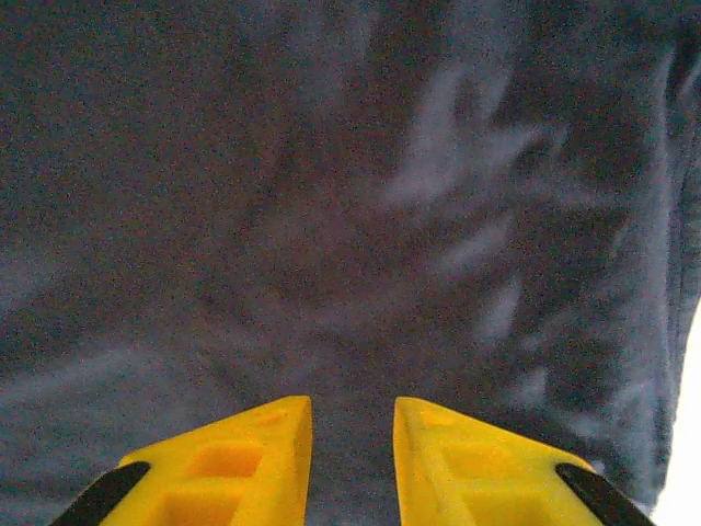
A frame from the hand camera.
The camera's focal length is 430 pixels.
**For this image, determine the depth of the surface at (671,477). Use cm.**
16.1 centimeters, roughly.

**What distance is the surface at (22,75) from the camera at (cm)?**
Estimated at 16.1 centimeters.

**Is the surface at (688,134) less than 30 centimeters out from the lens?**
yes

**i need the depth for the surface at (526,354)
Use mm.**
About 158 millimeters.

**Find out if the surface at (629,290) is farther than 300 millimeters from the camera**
no

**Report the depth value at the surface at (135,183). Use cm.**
Its depth is about 16.7 centimeters.

